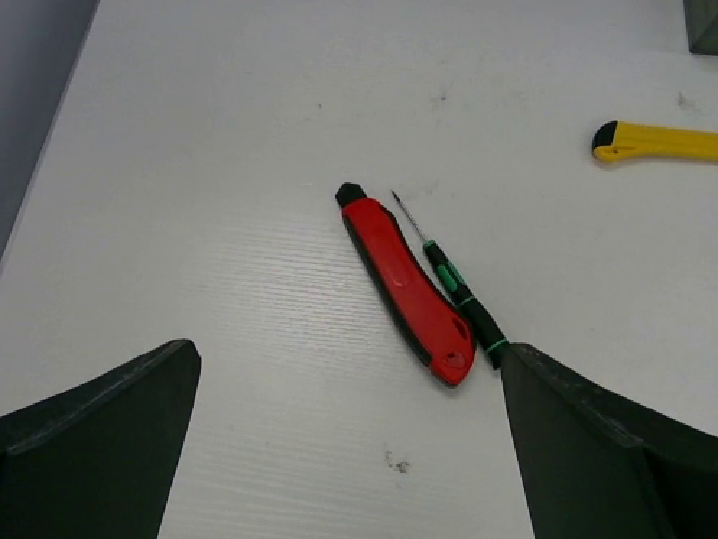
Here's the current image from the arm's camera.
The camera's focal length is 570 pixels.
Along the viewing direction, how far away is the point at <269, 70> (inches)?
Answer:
17
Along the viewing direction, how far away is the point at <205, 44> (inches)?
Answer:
18
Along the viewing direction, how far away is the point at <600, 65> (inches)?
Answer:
18
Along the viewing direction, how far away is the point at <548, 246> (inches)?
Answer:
15
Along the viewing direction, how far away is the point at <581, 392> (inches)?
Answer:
4
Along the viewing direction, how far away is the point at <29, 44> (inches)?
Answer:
18
